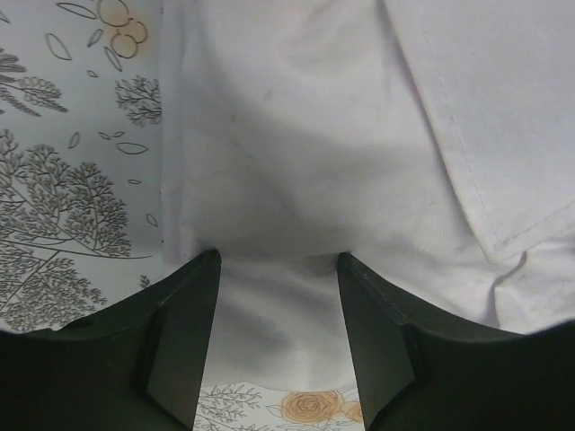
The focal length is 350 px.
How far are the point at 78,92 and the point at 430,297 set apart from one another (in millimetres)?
165

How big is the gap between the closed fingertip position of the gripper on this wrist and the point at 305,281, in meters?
0.02

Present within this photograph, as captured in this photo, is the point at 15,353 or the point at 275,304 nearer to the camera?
the point at 15,353

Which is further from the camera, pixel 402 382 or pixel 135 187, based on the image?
pixel 135 187

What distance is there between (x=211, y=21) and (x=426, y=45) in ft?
0.23

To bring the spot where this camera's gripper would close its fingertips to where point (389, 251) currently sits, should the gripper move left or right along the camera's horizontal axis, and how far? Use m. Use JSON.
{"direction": "right", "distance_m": 0.048}

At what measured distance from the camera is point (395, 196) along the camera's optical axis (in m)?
0.14

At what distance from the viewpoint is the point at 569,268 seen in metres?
0.16

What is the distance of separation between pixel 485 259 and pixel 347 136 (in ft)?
0.28

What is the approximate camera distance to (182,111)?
0.415 feet

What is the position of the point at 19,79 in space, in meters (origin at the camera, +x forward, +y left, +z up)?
(0.120, 0.090, 0.048)

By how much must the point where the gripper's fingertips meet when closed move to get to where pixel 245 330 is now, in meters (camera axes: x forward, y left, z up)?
(0.018, 0.015, -0.035)

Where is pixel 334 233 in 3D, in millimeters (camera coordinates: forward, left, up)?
(145, -22, -6)

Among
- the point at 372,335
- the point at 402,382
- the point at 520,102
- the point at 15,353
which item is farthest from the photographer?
the point at 520,102

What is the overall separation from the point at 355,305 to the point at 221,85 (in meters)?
0.09

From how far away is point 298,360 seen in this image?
175 mm

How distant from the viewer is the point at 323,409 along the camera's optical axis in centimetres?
22.9

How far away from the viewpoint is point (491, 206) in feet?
0.45

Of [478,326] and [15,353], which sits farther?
[478,326]

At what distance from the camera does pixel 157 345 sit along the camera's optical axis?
0.257ft

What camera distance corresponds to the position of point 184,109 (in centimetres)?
12.5

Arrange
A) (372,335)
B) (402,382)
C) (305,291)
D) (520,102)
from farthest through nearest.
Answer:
1. (305,291)
2. (520,102)
3. (372,335)
4. (402,382)

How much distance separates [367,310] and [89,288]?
0.13 meters

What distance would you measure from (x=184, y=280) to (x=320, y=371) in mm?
105

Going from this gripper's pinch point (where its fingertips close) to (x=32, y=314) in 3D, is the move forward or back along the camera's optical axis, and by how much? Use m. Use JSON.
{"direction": "forward", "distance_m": 0.024}

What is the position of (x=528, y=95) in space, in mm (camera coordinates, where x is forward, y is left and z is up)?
(123, -88, 44)

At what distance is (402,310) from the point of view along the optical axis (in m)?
0.09
